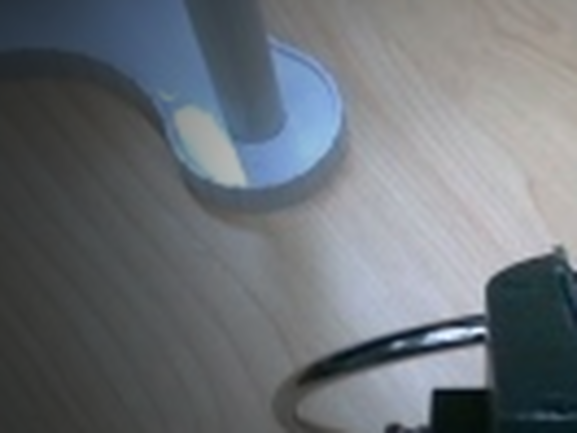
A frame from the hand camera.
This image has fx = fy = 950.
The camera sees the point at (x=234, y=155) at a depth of 13 inches.
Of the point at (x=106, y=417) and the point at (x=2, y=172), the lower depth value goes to the point at (x=106, y=417).
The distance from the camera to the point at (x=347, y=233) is 12 inches.
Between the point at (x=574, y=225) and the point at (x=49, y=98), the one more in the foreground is the point at (x=574, y=225).
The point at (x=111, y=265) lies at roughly 13 inches from the camera.
